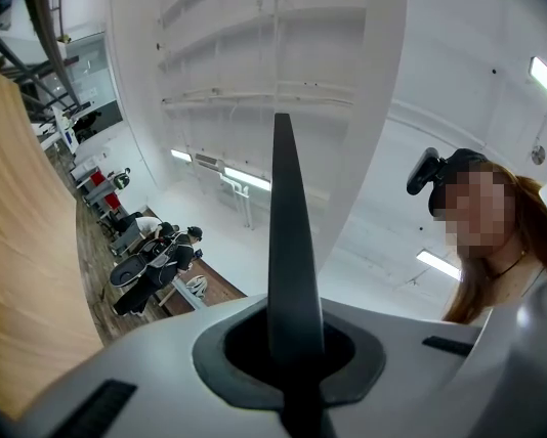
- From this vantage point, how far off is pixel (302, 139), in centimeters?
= 252.5
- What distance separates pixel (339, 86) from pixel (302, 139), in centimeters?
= 106.0
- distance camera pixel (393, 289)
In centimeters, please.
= 289.7
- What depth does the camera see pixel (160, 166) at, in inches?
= 200.5
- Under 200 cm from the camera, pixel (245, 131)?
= No.
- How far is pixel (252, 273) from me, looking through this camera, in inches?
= 133.3
